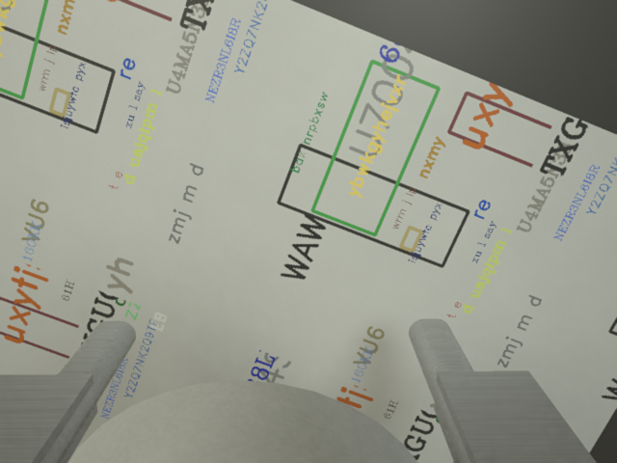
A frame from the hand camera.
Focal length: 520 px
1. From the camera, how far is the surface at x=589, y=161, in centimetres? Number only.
19
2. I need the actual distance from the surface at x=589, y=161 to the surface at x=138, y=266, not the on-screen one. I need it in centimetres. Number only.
17
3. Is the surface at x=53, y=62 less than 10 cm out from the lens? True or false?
False.
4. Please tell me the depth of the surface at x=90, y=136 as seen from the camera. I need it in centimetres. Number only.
19
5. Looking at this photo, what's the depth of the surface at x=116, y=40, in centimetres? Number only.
18
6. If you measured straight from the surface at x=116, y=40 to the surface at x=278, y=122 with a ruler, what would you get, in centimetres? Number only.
6
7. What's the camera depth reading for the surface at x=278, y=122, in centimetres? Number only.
19
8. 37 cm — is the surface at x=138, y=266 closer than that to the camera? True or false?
True.
